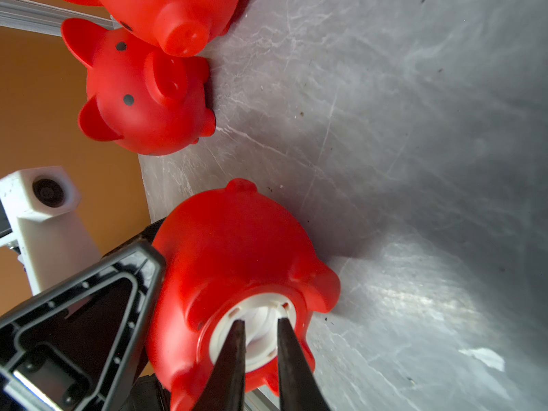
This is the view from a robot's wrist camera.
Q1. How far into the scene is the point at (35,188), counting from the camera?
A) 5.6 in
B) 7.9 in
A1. A)

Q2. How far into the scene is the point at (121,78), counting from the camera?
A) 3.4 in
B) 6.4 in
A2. B)

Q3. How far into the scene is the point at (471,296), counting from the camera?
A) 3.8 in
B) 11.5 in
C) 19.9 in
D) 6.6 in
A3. A)

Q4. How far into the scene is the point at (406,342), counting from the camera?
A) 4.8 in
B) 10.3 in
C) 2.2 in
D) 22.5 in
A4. A)

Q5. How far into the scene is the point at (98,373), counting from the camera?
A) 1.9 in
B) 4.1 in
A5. B)

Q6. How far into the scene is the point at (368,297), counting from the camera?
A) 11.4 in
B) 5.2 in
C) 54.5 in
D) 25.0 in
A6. B)

